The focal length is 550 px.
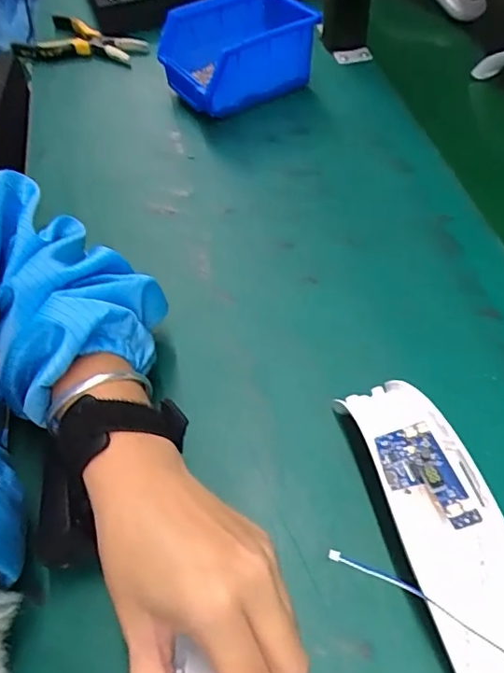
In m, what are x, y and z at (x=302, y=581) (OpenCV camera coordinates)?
(0.028, 0.133, 0.295)

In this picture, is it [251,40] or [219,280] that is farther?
[251,40]

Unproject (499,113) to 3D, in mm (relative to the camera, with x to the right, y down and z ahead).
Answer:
(278, -250, 623)

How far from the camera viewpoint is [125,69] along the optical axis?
24.70 inches

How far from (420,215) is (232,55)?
22.6 centimetres

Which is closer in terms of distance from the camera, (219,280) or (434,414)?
(434,414)

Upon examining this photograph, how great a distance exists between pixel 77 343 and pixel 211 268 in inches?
7.11

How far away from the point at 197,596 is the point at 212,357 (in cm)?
21.5

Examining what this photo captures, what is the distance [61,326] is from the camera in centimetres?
28.6

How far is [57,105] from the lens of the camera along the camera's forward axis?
60.4 cm

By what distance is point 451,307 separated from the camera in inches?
16.06

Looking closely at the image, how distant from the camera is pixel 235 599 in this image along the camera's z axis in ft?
0.69

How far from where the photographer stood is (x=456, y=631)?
0.24 metres

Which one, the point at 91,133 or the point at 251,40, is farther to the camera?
the point at 91,133

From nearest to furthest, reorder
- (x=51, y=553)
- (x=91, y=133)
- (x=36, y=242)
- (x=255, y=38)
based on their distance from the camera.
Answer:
1. (x=51, y=553)
2. (x=36, y=242)
3. (x=255, y=38)
4. (x=91, y=133)

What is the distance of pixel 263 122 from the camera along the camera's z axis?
559 mm

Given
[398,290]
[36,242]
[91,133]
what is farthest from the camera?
[91,133]

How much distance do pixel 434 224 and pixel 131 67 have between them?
39.4 centimetres

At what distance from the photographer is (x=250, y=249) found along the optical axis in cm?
46.0

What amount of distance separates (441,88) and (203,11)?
0.40m

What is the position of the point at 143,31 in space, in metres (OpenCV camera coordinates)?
(-0.121, -0.339, 0.625)

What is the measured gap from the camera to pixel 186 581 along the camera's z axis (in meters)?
0.21

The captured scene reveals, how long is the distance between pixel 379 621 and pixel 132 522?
14.4 cm
